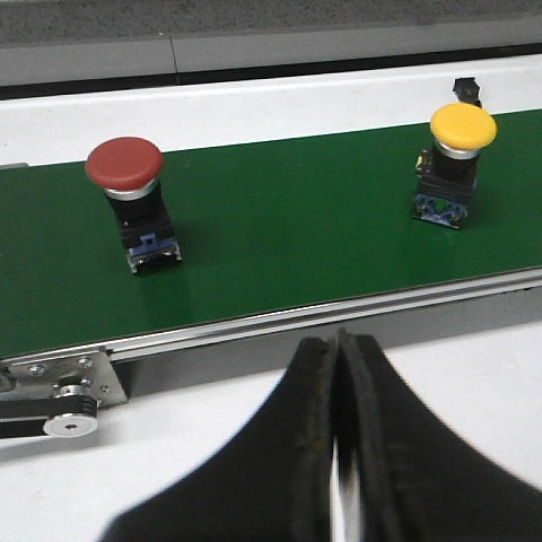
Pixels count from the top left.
breadth of the yellow button located at column 464, row 127: 4 cm
the yellow button located at column 464, row 127 to the red button located at column 125, row 163 straight line: 19 cm
the red button located at column 125, row 163 depth value: 28 cm
the yellow button located at column 464, row 127 depth (from camera): 32 cm
